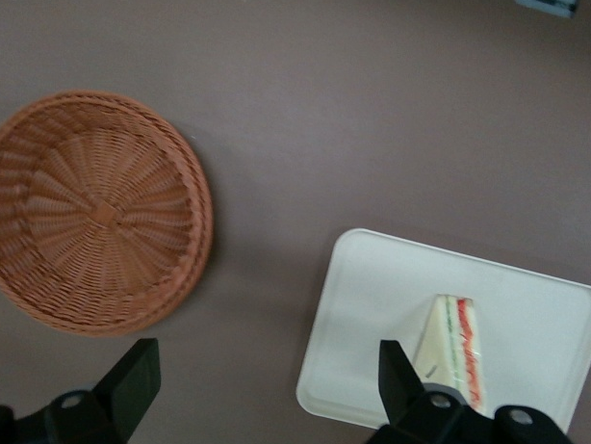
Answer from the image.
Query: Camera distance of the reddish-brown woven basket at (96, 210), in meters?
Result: Approximately 0.483 meters.
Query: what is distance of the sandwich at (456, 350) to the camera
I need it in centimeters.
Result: Roughly 44.9 centimeters.
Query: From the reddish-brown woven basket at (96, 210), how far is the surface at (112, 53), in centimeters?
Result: ~20.1 centimeters
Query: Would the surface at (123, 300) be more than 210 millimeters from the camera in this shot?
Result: yep
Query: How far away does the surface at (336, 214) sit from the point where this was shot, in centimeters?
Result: Maybe 49.1 centimeters.
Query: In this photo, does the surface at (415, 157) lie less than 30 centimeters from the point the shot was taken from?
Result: nope
